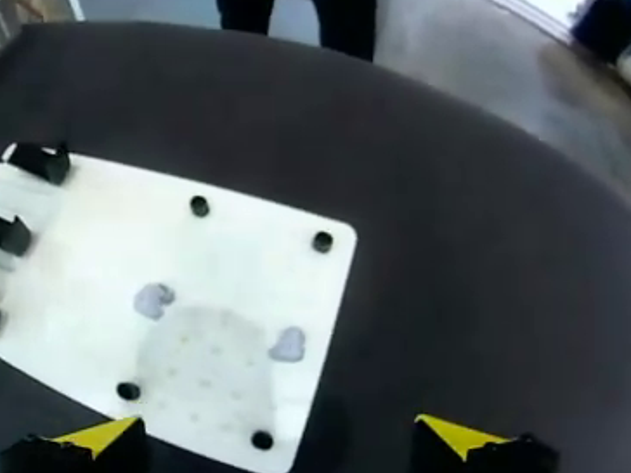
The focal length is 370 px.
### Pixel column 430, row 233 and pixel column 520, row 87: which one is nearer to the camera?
pixel column 430, row 233

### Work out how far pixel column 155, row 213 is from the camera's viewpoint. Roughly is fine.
roughly 0.22 m

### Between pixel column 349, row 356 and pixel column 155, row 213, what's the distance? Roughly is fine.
roughly 0.15 m

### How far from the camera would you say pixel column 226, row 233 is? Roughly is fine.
roughly 0.22 m

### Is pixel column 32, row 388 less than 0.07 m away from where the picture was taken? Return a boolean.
false

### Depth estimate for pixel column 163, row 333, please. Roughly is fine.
roughly 0.19 m

